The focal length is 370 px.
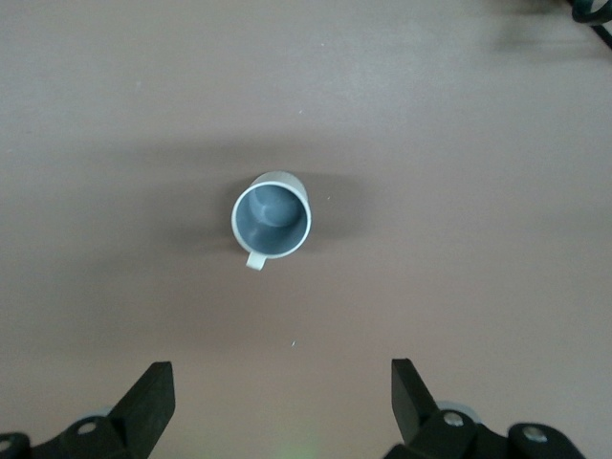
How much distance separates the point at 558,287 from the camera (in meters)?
0.514

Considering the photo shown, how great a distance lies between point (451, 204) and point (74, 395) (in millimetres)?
634

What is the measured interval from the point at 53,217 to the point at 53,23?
0.232 meters

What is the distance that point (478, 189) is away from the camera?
1.545 ft

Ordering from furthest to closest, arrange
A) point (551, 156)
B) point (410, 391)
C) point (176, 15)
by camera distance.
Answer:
point (551, 156) > point (176, 15) > point (410, 391)

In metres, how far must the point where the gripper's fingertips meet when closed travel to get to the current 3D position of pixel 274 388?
0.448

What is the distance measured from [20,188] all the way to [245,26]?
352 mm

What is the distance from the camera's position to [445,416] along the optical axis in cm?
10.5

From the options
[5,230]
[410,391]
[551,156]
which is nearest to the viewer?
[410,391]

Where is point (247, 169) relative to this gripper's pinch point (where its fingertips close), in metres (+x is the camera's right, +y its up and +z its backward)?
(-0.066, 0.137, -0.300)

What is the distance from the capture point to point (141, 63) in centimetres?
42.4

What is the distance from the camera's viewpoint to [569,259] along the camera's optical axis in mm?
501

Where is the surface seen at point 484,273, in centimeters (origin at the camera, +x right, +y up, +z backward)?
(24.3, -5.9, -50.8)

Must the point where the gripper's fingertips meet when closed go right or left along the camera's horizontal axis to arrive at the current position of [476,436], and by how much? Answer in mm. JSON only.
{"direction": "right", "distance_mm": 56}

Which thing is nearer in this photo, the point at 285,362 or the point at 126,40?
the point at 126,40

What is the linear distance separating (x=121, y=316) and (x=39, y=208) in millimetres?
181

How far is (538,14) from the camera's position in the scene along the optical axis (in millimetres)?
408

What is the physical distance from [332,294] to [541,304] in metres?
0.299

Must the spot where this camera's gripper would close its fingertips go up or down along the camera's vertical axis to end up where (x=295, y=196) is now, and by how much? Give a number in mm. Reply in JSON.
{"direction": "up", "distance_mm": 103}

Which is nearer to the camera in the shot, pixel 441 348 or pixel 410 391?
pixel 410 391

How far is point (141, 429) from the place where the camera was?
0.119 meters

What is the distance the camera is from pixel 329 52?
42.1cm

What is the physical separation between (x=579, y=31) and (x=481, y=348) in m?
0.424

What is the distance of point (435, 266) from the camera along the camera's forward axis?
0.505m

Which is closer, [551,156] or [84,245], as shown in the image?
[551,156]

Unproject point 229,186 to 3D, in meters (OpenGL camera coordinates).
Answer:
(-0.101, 0.056, -0.471)

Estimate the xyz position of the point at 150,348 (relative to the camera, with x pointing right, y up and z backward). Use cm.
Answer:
(-23.5, -17.5, -54.7)
